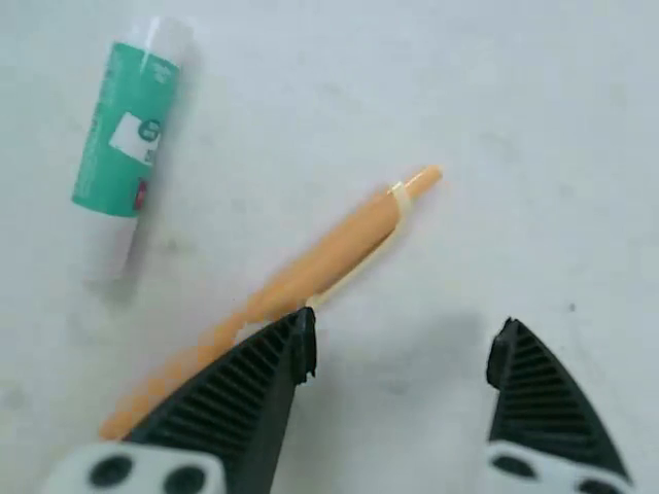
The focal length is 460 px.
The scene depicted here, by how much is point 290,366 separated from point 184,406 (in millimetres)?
34

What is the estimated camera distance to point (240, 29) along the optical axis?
16.2 cm

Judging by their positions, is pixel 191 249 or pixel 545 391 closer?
pixel 545 391

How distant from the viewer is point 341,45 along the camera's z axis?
0.156m

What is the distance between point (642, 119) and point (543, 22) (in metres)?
0.043

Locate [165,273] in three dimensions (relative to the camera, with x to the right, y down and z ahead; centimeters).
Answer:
(-6.5, 1.0, 17.2)

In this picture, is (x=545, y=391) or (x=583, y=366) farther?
(x=583, y=366)

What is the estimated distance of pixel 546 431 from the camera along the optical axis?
0.288 ft

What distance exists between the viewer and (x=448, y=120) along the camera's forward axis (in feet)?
0.500

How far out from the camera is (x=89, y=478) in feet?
0.224

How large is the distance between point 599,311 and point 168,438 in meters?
0.129

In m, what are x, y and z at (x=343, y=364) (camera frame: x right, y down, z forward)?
(0.001, 0.041, 0.161)

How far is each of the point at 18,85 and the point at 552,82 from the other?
0.644ft

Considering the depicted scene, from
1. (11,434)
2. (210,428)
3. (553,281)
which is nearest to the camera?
(210,428)

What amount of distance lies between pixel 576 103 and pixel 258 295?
0.121m

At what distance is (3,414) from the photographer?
190mm

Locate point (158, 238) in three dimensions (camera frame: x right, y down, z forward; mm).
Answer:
(-68, -3, 172)

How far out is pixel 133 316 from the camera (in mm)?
175

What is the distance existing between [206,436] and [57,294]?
0.431ft

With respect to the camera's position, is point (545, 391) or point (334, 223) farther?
point (334, 223)

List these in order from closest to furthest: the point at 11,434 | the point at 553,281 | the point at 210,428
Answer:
the point at 210,428, the point at 553,281, the point at 11,434

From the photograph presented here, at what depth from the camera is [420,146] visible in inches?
6.05

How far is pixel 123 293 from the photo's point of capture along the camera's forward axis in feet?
0.576
